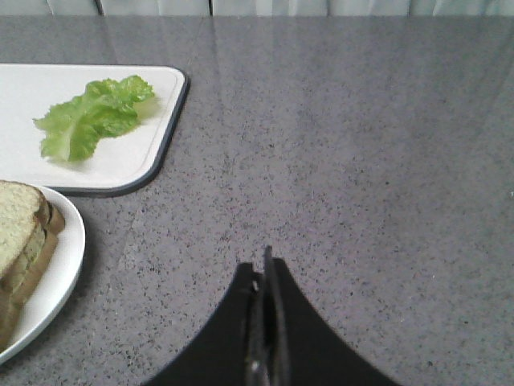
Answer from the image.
The distance separating the plate at (54, 289) from the fingertips is 246 mm.
